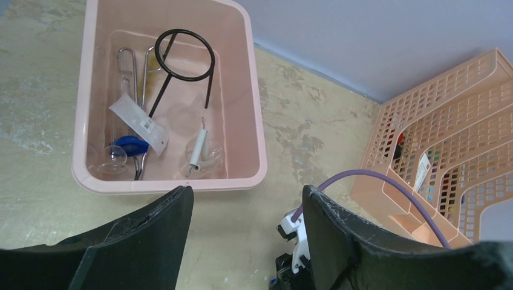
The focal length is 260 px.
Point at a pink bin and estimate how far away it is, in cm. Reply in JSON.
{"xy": [125, 23], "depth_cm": 39.8}
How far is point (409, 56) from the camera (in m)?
0.586
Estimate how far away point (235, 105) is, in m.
0.422
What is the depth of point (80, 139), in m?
0.252
